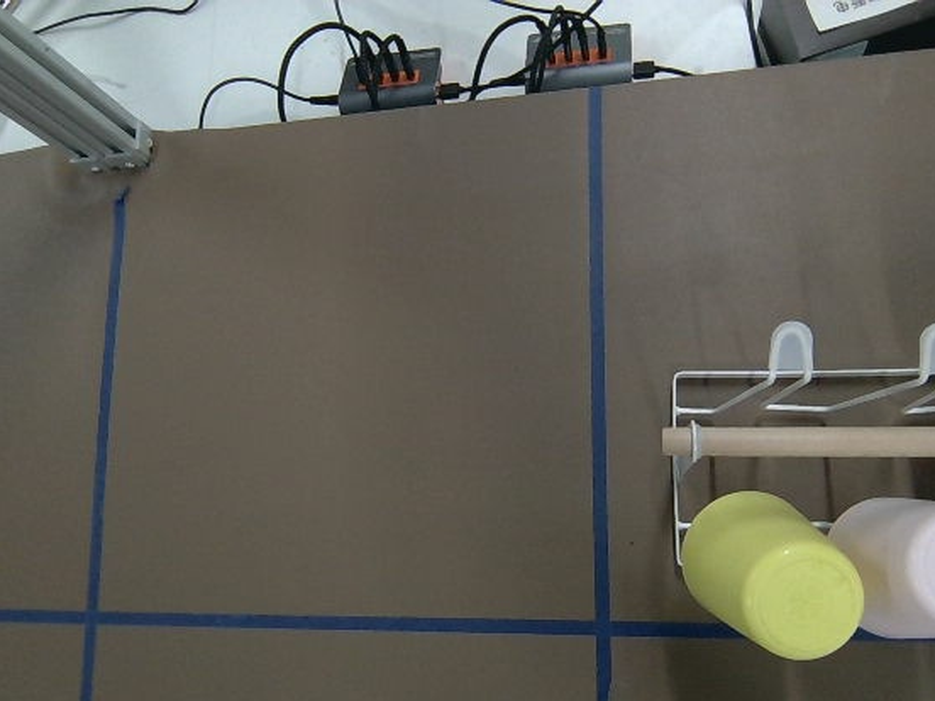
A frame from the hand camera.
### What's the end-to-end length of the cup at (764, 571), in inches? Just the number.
3.9

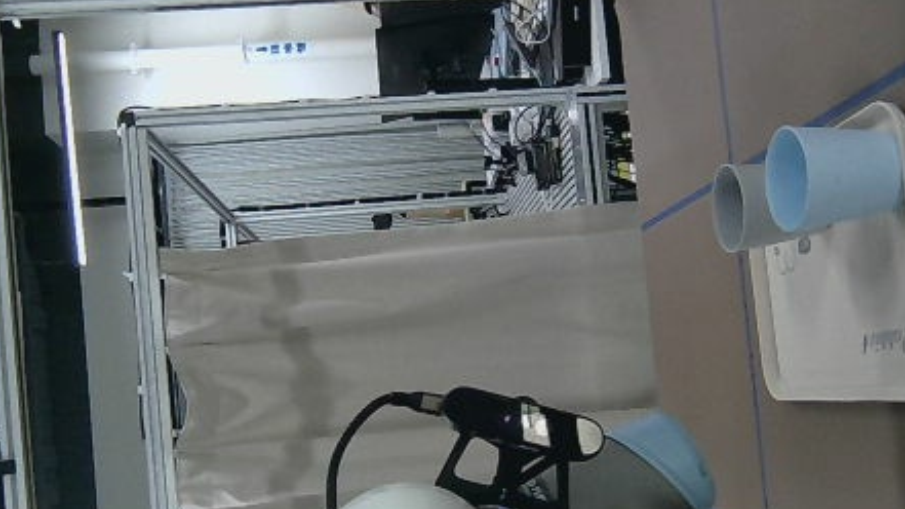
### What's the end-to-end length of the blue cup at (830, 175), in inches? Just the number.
3.8

